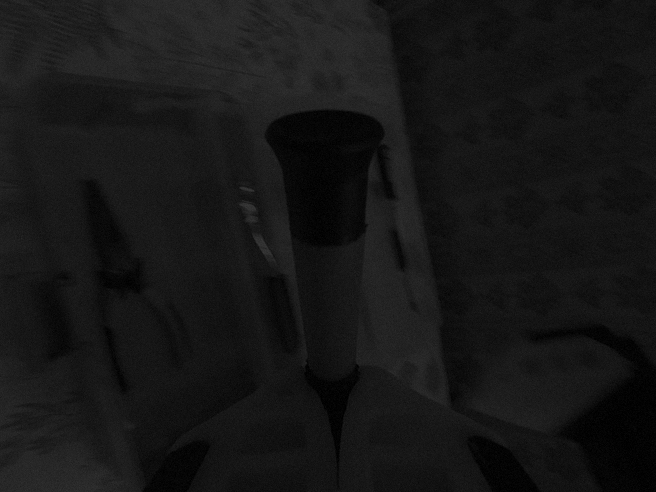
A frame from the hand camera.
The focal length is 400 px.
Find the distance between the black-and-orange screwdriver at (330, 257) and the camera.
6.4 centimetres
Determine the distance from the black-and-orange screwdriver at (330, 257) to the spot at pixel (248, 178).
23.8 centimetres
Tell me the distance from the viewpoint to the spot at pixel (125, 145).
31.6 centimetres
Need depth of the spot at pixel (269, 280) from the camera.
30.5 centimetres
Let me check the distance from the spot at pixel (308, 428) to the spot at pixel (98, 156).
30.6 centimetres
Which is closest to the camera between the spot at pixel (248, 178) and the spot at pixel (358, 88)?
the spot at pixel (248, 178)
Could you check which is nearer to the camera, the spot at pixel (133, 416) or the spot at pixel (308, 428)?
the spot at pixel (308, 428)
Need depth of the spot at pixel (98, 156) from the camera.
30.0 centimetres
